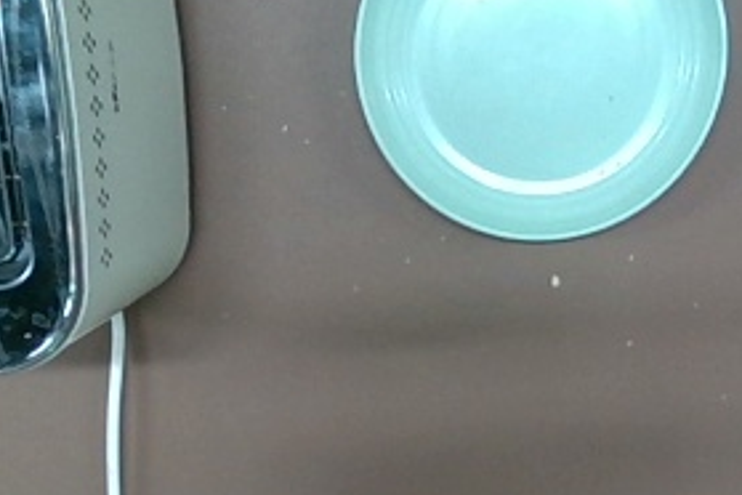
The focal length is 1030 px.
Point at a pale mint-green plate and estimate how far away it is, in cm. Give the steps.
Pixel: (541, 41)
Edge pixels: (357, 49), (727, 49)
Span in pixels = 727 - 357 = 370 px
Actual span ~ 19.8 cm
Distance = focal length * actual span / span in pixels = 1030 * 19.8 / 370 = 55.1 cm
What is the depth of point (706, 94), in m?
0.558
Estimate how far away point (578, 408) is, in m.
0.625
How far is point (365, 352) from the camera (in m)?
0.619
